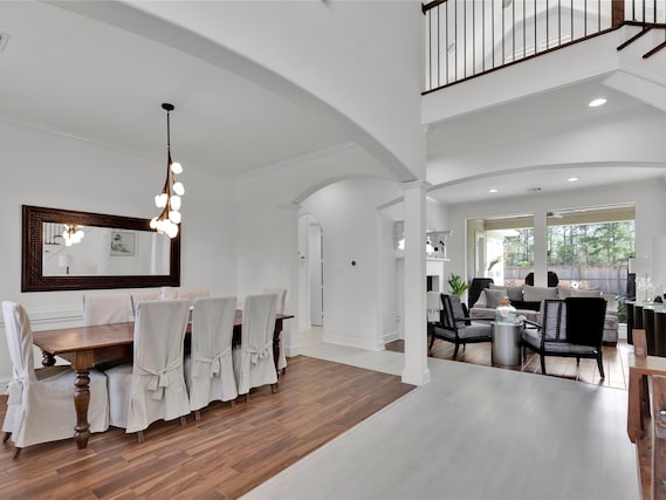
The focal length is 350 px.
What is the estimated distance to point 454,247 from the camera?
9.20 metres

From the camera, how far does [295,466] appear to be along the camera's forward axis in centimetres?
229

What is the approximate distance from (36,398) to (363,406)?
2540mm

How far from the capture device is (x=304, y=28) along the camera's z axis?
2.39 metres

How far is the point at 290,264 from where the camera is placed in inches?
208

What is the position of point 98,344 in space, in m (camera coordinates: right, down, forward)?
(-1.70, 0.69, 2.50)

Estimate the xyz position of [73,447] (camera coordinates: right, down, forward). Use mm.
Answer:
(-1873, 1424, 2471)

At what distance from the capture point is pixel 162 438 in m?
2.62

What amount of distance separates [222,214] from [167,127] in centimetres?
212

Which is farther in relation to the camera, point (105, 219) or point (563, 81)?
point (105, 219)

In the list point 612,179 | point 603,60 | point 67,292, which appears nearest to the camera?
point 603,60

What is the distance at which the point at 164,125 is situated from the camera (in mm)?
3927

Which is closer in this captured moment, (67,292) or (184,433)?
(184,433)

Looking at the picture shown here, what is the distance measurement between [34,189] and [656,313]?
7.29m

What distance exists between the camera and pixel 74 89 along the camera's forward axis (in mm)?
3081

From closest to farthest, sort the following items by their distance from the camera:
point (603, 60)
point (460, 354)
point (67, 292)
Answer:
point (603, 60)
point (67, 292)
point (460, 354)

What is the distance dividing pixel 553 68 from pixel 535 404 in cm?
303

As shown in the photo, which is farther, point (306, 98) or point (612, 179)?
point (612, 179)

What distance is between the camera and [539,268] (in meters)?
8.20

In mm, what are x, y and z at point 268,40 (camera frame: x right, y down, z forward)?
(-389, -1254, 2107)

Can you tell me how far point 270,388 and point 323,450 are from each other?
1354 mm

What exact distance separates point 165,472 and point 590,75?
437 centimetres

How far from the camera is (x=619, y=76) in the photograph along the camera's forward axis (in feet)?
9.89
